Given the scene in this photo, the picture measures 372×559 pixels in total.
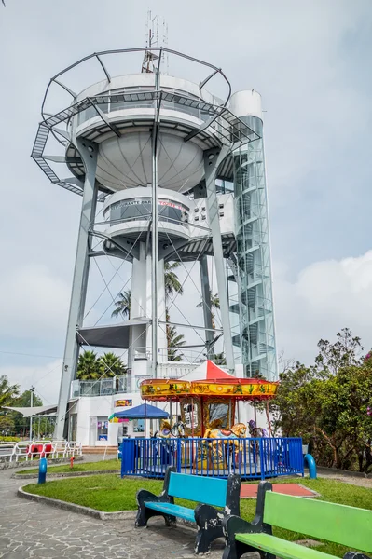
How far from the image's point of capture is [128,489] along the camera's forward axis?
39.4 ft

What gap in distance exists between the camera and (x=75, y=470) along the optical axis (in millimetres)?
18594

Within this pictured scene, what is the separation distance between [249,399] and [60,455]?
630 inches

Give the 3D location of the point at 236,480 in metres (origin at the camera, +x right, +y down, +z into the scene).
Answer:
(0.64, 2.55, 6.51)

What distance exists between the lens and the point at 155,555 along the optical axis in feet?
21.0

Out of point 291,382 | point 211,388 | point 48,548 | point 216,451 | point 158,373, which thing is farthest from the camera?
point 158,373

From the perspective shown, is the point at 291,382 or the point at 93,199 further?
the point at 93,199

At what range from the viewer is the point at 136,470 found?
576 inches

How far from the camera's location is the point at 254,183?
41.6 metres

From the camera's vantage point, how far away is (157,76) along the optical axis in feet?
113

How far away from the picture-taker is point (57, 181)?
135ft

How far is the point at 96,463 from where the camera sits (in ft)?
75.1

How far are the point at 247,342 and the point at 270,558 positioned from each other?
1326 inches

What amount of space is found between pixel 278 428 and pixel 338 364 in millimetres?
4966

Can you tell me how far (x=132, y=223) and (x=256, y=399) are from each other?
69.7 feet

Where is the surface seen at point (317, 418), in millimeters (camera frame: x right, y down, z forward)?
(5098, 5405, 19906)

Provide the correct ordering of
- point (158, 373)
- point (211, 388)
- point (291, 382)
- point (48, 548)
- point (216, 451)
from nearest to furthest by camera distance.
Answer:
point (48, 548)
point (216, 451)
point (211, 388)
point (291, 382)
point (158, 373)

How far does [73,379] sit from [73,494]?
26.8 m

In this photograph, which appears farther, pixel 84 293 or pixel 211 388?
pixel 84 293

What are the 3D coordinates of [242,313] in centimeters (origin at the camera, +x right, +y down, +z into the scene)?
(443, 265, 4003)

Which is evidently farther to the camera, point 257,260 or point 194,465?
point 257,260

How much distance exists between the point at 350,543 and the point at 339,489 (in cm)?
815

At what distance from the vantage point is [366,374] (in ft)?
55.4
